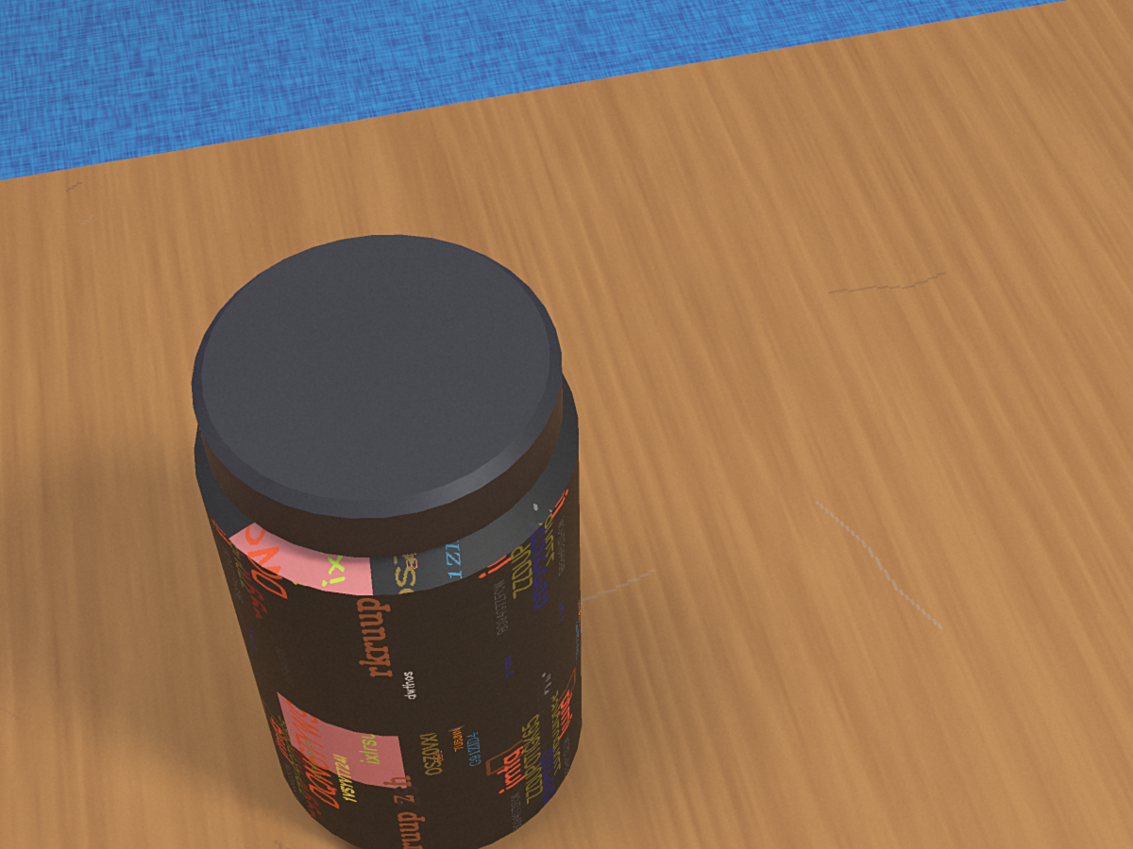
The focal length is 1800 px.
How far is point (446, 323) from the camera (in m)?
0.303
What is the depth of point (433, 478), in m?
0.283
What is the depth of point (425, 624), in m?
0.302
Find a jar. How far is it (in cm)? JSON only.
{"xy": [399, 534], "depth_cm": 28.5}
